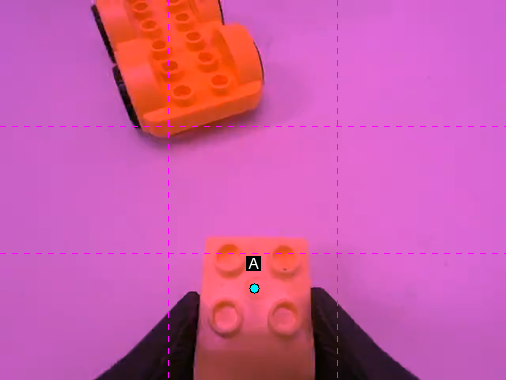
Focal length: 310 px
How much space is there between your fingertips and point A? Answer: 1.0 cm.
